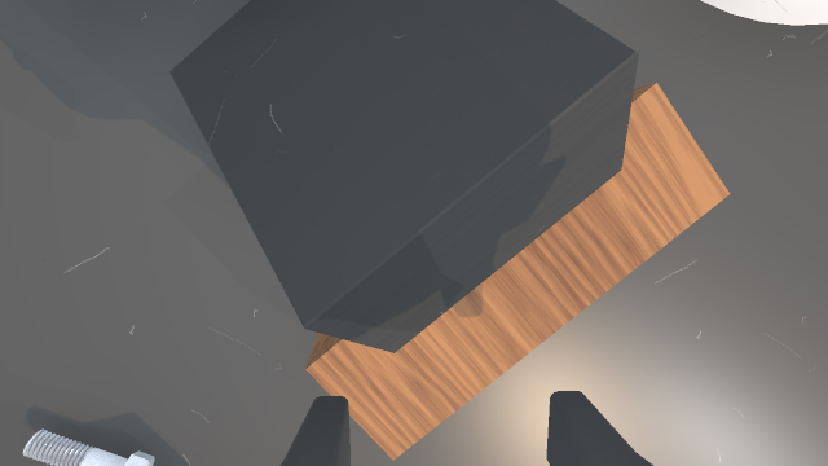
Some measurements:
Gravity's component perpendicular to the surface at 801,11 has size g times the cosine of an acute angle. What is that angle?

Roughly 88 degrees.

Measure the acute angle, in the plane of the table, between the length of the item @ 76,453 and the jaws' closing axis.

Roughly 26 degrees.

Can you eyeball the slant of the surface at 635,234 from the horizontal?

Roughly 0 degrees.

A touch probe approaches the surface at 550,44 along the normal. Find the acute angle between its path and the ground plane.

Roughly 51 degrees.

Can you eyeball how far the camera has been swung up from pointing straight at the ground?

Roughly 11 degrees.

